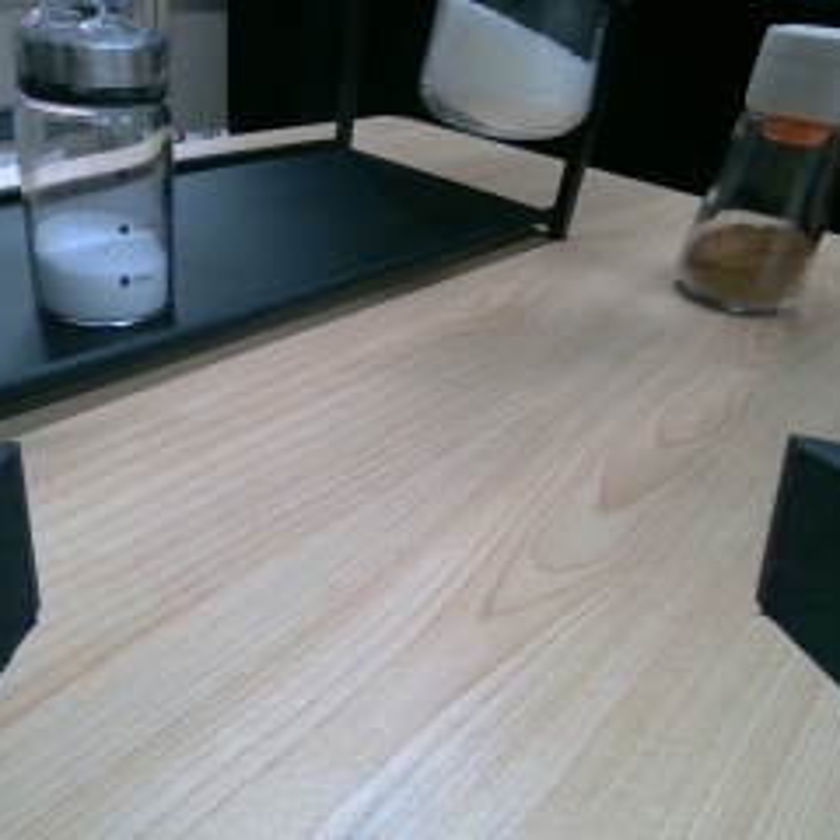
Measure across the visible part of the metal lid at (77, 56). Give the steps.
Real size ≈ 5.6 cm
Edge pixels: (15, 56), (166, 56)
Size in the image = 166 − 15 = 151 px
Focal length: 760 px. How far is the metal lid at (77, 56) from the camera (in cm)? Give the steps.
Distance from the camera = focal length × real size ÷ size in the image = 760 × 5.6 ÷ 151 = 28.2 cm
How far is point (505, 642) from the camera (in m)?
0.218
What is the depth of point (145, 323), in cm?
34.2
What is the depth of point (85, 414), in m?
0.298
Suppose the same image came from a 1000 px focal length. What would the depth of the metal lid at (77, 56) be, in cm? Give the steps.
Distance from the camera = focal length × real size ÷ size in the image = 1000 × 5.6 ÷ 151 = 37.1 cm
